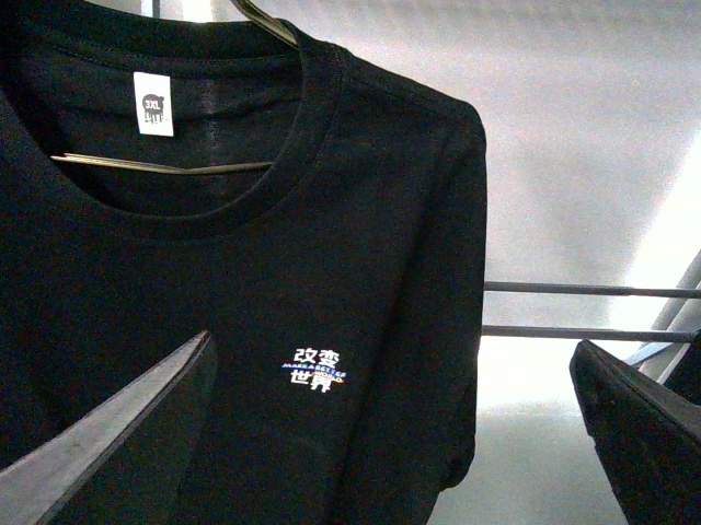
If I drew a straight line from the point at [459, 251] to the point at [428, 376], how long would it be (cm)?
10.8

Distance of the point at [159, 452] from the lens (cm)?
7.7

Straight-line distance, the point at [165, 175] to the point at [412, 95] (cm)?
15.0

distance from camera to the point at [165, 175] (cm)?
25.7

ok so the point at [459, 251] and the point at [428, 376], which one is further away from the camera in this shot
point at [428, 376]

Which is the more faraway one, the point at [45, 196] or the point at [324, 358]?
point at [324, 358]

